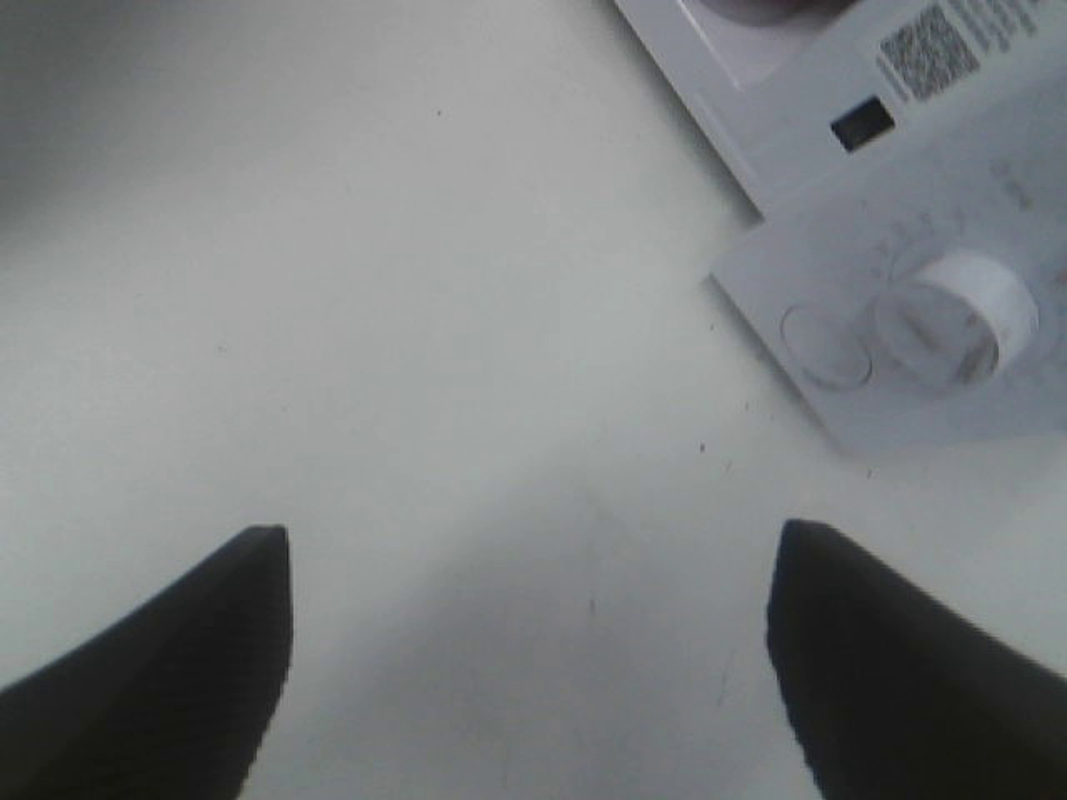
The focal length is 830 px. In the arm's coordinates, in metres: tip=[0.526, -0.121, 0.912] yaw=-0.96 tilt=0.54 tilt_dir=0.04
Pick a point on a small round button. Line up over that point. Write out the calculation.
Small round button: at (831, 357)
Where the gripper would land: (364, 501)
Error right in the picture ≈ 0.155 m
Error up in the picture ≈ 0.050 m
Picture right, in the arm's axes = (cos(yaw), sin(yaw)) = (cos(-0.96), sin(-0.96)) = (0.574, -0.819)
Picture up, in the arm's axes = (-sin(yaw), cos(yaw)) = (0.819, 0.574)
Move = error right * picture right + error up * picture up = 0.155 * (0.574, -0.819) + 0.050 * (0.819, 0.574) = (0.130, -0.098) m
Goal = tip + move = (0.526, -0.121) + (0.130, -0.098) = (0.656, -0.219) m
Distance to move = sqrt(0.130^2 + (-0.098)^2) = 0.163 m
Lined up to begin with (within 0.02 m)? 0.163 >= 0.02, so no
